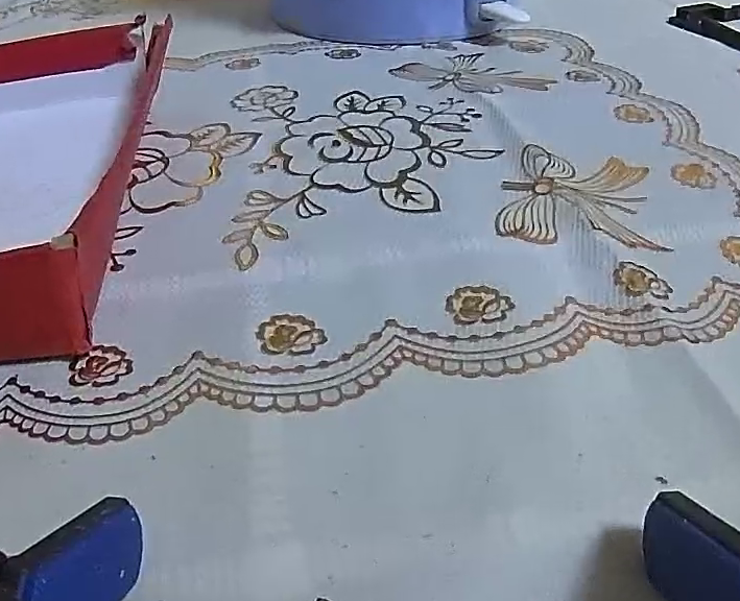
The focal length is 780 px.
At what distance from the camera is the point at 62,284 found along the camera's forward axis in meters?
0.19

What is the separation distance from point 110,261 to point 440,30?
0.25 metres

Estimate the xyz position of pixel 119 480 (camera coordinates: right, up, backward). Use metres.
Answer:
(-0.057, -0.041, -0.168)

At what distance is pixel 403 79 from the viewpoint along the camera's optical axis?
0.36 m

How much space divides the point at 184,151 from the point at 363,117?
7.5 cm

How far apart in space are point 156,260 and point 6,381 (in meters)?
0.06

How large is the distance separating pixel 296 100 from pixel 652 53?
20.6cm

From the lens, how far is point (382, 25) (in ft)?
1.32

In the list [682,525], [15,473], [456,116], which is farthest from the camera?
[456,116]

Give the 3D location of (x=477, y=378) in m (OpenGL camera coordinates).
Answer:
(0.027, -0.019, -0.192)

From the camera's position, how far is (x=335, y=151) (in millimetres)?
296

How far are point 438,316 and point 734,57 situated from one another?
311mm

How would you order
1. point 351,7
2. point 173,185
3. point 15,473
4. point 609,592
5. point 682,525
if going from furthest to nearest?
1. point 351,7
2. point 173,185
3. point 15,473
4. point 609,592
5. point 682,525

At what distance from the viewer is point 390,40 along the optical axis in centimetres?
40.5

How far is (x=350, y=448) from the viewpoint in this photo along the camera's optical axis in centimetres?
17.5

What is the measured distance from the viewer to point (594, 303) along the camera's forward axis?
0.22 m

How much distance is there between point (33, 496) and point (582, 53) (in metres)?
0.35

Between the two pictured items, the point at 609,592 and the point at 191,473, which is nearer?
the point at 609,592

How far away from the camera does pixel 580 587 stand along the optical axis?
0.460 feet

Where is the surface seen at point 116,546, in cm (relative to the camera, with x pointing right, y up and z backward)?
(-4.3, -4.1, -12.3)

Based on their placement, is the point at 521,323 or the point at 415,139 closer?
the point at 521,323

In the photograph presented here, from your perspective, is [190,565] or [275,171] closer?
[190,565]

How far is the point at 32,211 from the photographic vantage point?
265 millimetres
